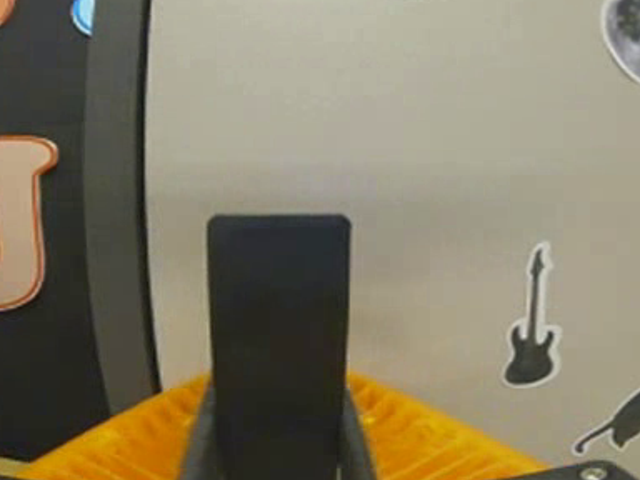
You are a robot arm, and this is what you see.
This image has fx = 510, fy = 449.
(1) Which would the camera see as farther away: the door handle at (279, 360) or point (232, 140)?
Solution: That would be point (232, 140).
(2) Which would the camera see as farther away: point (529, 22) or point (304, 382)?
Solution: That would be point (529, 22).
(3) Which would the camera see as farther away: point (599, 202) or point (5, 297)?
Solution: That would be point (5, 297).
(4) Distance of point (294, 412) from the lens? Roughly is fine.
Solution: Somewhere near 12 cm.
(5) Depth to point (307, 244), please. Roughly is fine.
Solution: Roughly 12 cm.
